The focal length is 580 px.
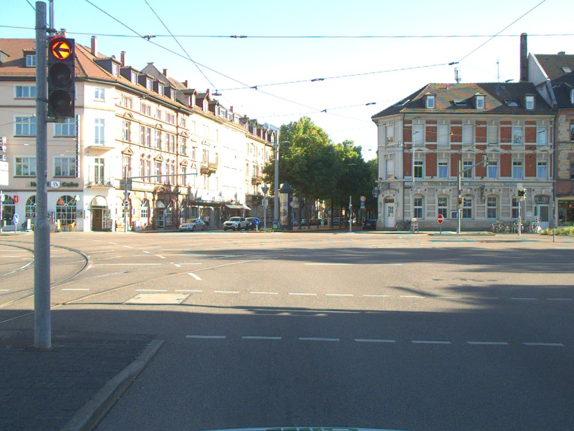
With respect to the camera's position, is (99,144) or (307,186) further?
(307,186)

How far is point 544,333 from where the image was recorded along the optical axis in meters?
7.68

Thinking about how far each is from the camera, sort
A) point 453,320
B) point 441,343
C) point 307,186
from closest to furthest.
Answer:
point 441,343, point 453,320, point 307,186

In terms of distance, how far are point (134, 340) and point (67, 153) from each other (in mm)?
54534

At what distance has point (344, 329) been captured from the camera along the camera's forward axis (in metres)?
7.61

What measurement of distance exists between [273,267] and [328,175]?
180 feet

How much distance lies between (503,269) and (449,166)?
4402 centimetres

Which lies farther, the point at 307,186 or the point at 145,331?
the point at 307,186

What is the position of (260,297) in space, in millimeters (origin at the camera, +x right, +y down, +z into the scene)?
(-448, 1356, 10030)

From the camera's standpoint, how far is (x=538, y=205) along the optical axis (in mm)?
58569

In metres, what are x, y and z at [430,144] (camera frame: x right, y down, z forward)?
(14.32, -6.72, 58.02)

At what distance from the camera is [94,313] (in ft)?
26.7

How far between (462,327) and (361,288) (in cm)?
378

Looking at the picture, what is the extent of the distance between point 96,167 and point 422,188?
107 feet

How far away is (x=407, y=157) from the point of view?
190 feet

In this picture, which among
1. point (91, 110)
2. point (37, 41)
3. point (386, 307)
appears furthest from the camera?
point (91, 110)

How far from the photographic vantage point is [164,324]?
7514 mm

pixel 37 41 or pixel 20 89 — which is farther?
pixel 20 89

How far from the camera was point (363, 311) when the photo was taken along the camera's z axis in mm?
8973

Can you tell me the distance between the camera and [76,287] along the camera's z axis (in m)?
10.8

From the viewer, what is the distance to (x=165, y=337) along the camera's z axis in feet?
22.7

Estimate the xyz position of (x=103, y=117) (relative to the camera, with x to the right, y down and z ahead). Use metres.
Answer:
(-18.46, -9.39, 57.87)

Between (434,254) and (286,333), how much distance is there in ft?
47.0
